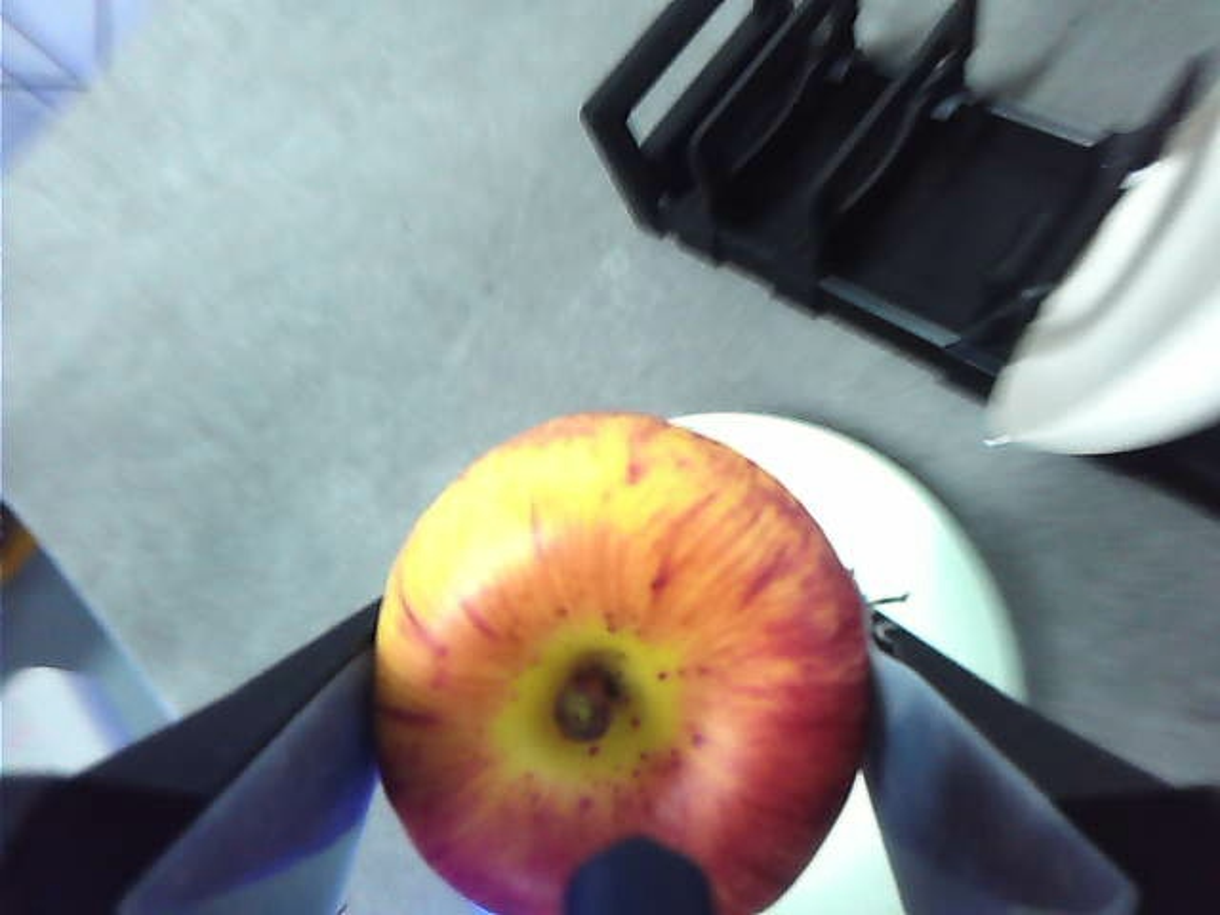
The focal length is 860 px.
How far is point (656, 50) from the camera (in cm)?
34.3
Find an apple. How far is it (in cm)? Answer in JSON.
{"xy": [620, 624], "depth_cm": 11.0}
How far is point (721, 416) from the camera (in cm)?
34.3
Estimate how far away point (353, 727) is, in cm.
11.3
